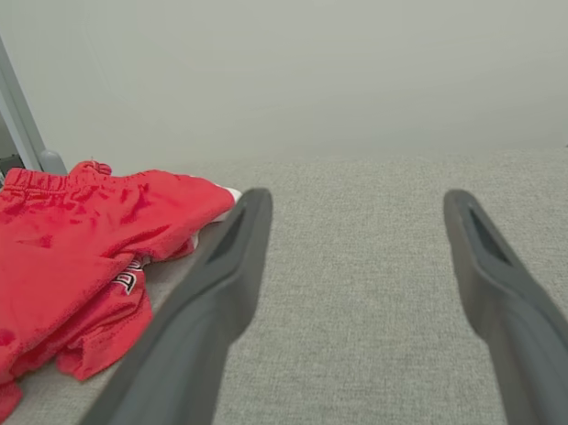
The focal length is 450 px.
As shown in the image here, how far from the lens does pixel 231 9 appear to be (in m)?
0.676

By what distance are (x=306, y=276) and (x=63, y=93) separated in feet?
2.382

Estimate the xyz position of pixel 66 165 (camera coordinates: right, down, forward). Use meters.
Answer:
(-0.411, -0.094, 0.943)

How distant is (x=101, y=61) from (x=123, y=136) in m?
0.138

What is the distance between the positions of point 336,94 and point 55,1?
0.468 metres

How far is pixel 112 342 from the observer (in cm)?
27.3

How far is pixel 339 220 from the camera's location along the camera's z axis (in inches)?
13.35

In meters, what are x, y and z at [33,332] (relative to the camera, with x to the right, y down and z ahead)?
(-0.121, 0.058, 0.250)

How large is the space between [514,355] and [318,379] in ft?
0.579

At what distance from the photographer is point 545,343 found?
0.202 ft

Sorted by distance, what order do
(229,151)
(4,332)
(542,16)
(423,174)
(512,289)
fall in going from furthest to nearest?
(229,151), (542,16), (423,174), (4,332), (512,289)

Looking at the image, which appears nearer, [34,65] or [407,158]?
[407,158]

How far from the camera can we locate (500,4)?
0.559 m

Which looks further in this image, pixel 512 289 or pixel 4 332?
pixel 4 332

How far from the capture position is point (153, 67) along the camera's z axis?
0.767 m

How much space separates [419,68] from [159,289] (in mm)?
508

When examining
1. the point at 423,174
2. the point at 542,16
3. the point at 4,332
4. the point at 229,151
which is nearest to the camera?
the point at 4,332

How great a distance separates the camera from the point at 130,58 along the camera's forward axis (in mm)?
769

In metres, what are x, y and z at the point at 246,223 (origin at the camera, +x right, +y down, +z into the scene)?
(-0.007, 0.002, 0.095)

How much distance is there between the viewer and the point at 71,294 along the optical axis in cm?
26.6

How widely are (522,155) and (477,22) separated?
29.7 centimetres

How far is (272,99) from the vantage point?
741mm

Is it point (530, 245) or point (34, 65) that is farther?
point (34, 65)
